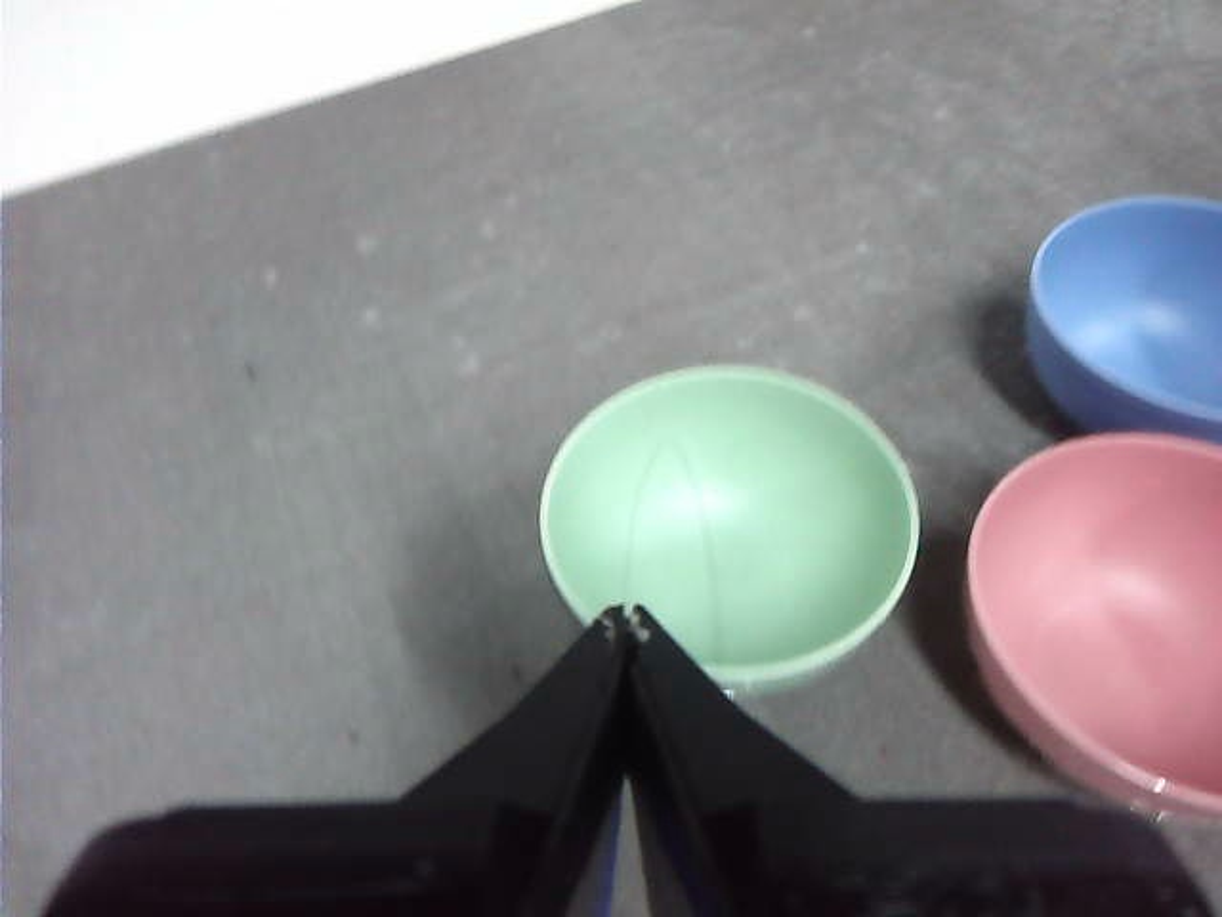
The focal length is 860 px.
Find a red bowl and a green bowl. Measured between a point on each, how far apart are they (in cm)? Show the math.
Red bowl: pixel (1096, 539), depth ≈ 39.8 cm
Green bowl: pixel (722, 497), depth ≈ 41.8 cm
Difference across the image ≈ 16.9 cm
Depth difference = 41.8 − 39.8 = 2.0 cm
Distance = √(difference across the image² + depth difference²) = √(16.9² + 2.0²) = 17.0 cm
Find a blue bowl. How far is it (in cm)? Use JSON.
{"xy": [1127, 277], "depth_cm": 47.2}
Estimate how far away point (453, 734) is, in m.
0.376
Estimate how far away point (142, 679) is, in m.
0.402
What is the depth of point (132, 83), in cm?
63.9
